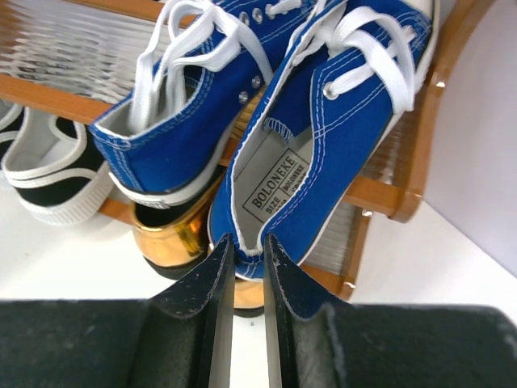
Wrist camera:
From the viewpoint of the camera, is the blue sneaker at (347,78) to the right or left of the ribbed sole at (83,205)?
a) left
b) right
b)
Going by the picture alone, is the blue sneaker up or down from the ribbed sole? Pick one.
a) up
b) down
a)
The blue sneaker is the goal; which way does the ribbed sole move relative to the camera: farther or closer?
a) farther
b) closer
b)
